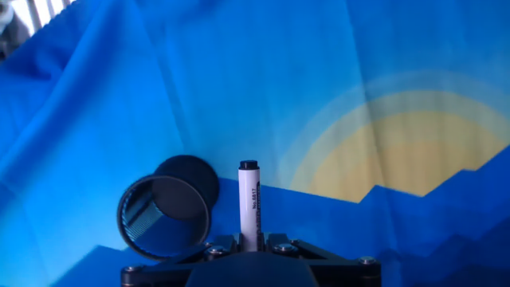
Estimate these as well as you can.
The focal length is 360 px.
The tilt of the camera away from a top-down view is 11°.
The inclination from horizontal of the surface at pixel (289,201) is 0°.
